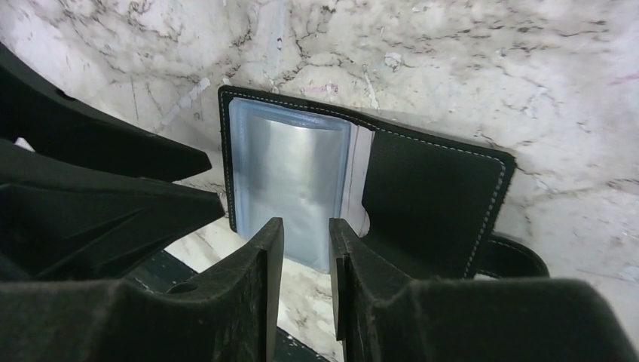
What depth would a depth sensor at the camera report for the spot at (x=497, y=107)? Answer: Approximately 13.1 centimeters.
Judging from the image, how far is the spot at (x=214, y=38) from the spot at (x=497, y=107)? Answer: Approximately 15.3 centimeters.
Determine whether the spot at (x=126, y=194) is positioned at a distance of less than 10 centimeters from the camera. Answer: No.
i need the depth for the spot at (x=214, y=38) Answer: Approximately 18.6 centimeters.
I need to know: is the spot at (x=356, y=258) over 7.3 centimeters from the camera? Answer: Yes.
For the spot at (x=169, y=21) and the spot at (x=393, y=185), how much farther from the camera is the first? Answer: Approximately 4.2 centimeters.
How far away does the spot at (x=615, y=78) sit from the point where this was shot? Answer: Approximately 11.1 centimeters.
Give the 3D distance separating the spot at (x=615, y=78) and the spot at (x=393, y=185). Answer: Approximately 8.9 centimeters.
